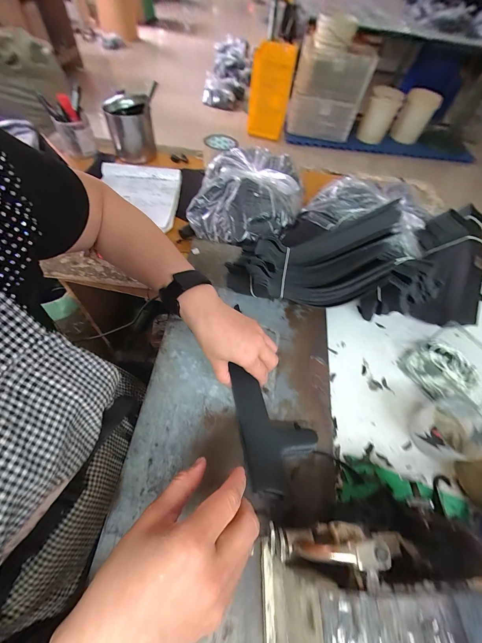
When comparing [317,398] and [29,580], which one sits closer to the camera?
[29,580]

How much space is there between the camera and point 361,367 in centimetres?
39.5

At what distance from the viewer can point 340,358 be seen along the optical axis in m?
0.399

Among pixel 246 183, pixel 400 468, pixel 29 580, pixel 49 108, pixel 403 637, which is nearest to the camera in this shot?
pixel 403 637

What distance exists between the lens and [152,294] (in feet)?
1.832

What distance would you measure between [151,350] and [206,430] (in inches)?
26.84

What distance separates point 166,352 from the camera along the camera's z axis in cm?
37.7

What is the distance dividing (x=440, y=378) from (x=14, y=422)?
0.484 meters

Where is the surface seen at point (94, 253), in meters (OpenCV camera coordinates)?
(-0.298, -0.139, 0.527)

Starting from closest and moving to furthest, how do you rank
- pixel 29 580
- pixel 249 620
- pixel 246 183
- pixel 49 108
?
pixel 29 580 < pixel 249 620 < pixel 246 183 < pixel 49 108

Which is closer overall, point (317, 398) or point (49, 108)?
point (317, 398)

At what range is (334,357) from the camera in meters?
0.398

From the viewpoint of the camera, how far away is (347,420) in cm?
35.0

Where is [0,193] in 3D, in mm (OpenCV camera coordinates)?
(-166, -88, 178)

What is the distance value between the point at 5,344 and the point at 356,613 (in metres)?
0.275

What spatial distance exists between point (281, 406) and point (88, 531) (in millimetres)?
246

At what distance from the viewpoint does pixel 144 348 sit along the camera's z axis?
943mm

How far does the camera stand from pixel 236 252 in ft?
1.572

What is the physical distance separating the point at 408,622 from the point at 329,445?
17.8 centimetres

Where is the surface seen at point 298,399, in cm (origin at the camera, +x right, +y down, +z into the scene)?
(7.9, 10.8, 35.8)

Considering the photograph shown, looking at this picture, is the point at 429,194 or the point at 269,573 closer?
the point at 269,573

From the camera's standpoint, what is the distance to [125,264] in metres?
0.328

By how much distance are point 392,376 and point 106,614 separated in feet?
1.315
